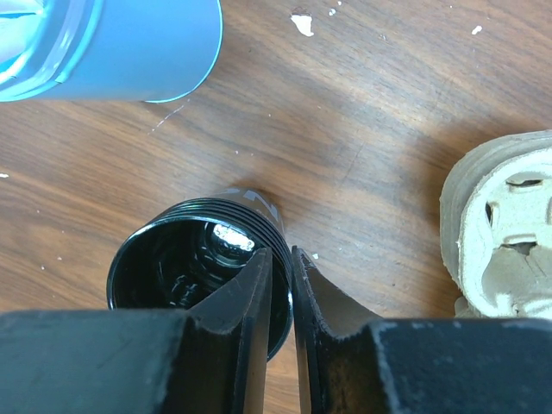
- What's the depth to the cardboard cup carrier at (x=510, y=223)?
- about 22.1cm
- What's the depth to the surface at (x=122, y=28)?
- about 13.0cm
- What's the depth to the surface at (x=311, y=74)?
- about 23.9cm
